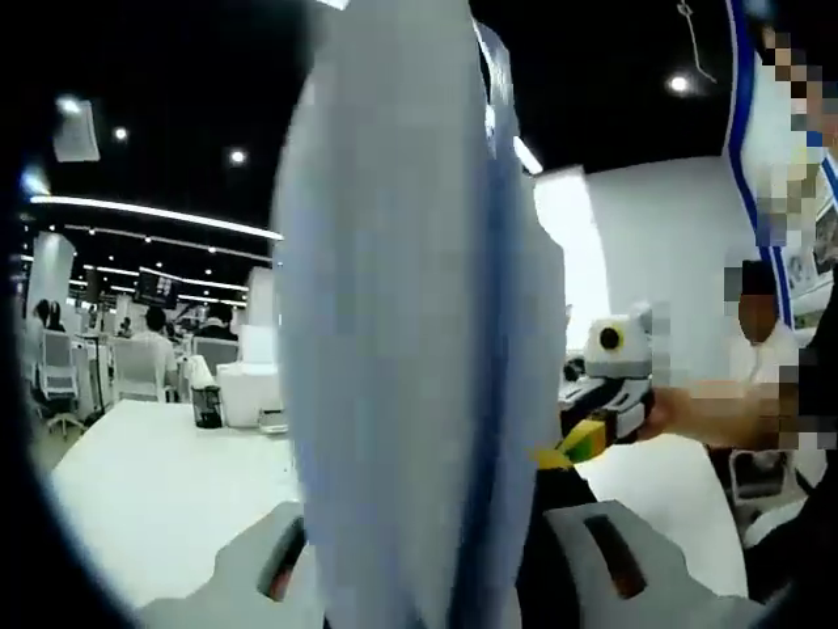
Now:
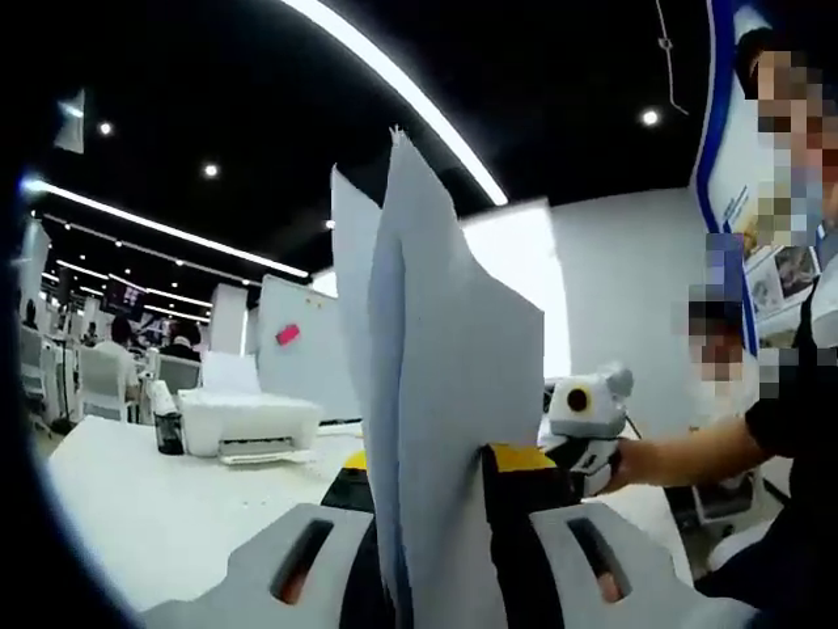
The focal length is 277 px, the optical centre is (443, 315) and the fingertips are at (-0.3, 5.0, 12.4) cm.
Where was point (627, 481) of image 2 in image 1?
[662, 429]
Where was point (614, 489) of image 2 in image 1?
[648, 436]
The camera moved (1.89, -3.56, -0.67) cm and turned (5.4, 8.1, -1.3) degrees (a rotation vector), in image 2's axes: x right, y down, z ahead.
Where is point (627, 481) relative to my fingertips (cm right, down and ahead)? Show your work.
Match in image 1: (662, 429)
Lens distortion: too large to triangulate
Estimated depth ~ 21.5 cm
Right of the camera ~ 20.6 cm
Down from the camera ~ 18.5 cm
From the fingertips = (right, down, depth) - fingertips = (20.6, 18.5, 21.5) - (-0.3, 5.0, 12.4) = (20.9, 13.5, 9.1) cm
Between the fingers? no
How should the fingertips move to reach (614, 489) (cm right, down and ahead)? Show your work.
Match in image 1: (648, 436)
Lens distortion: too large to triangulate
Estimated depth ~ 21.7 cm
Right of the camera ~ 19.0 cm
Down from the camera ~ 19.3 cm
From the fingertips = (right, down, depth) - fingertips = (19.0, 19.3, 21.7) - (-0.3, 5.0, 12.4) = (19.3, 14.3, 9.3) cm
Between the fingers? no
